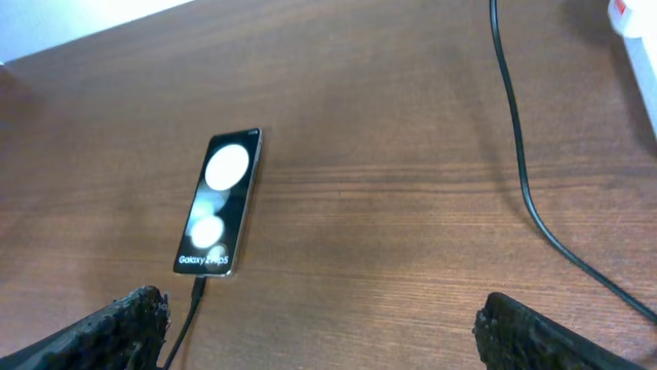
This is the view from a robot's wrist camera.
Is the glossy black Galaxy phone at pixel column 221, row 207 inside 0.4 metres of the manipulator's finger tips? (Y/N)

Y

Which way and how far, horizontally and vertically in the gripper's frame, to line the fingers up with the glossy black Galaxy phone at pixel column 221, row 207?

left 0.109 metres, down 0.093 metres

